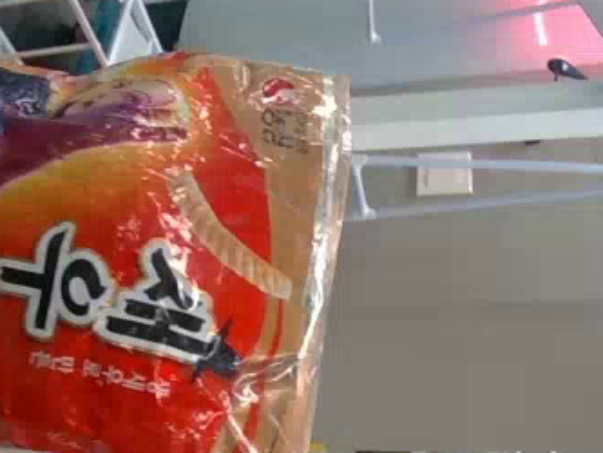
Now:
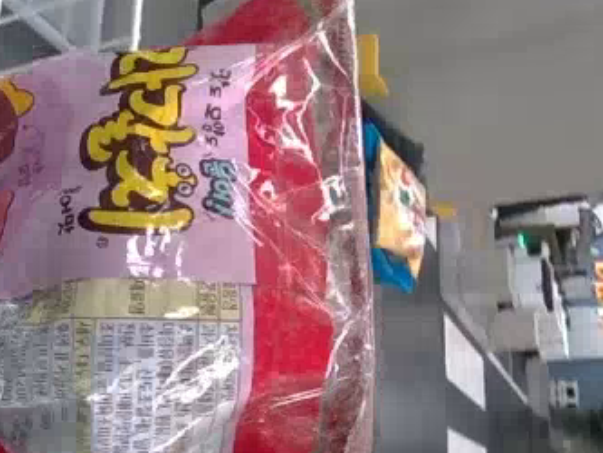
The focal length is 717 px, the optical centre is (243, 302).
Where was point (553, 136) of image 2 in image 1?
[422, 399]
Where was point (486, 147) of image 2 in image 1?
[361, 399]
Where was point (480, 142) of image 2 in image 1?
[356, 393]
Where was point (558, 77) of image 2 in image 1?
[432, 349]
